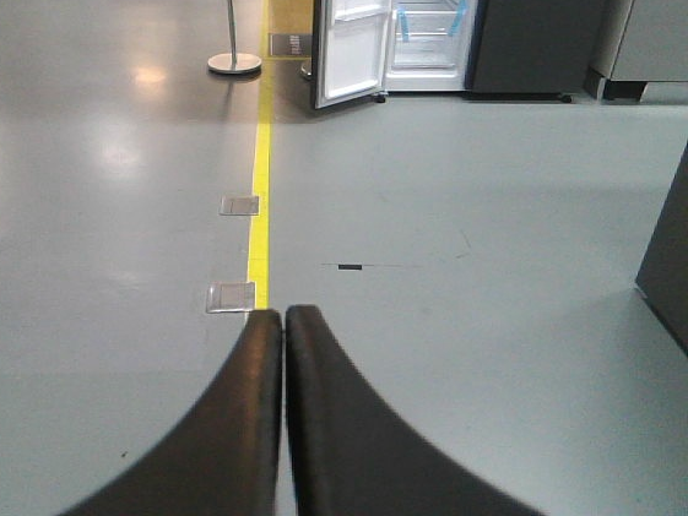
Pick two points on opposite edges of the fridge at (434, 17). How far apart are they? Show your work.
Actual size ≈ 117.2 cm
Endpoints: (314, 17), (600, 17)
Size in the image = 600 - 314 = 286 px
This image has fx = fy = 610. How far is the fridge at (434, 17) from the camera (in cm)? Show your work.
Depth = focal length · actual size / size in the image = 610 · 117.2 / 286 = 250.0 cm
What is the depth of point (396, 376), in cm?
127.6
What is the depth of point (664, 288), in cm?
142.5
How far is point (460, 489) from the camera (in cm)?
6.2
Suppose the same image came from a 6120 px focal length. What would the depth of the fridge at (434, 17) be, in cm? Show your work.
Depth = focal length · actual size / size in the image = 6120 · 117.2 / 286 = 2507.9 cm
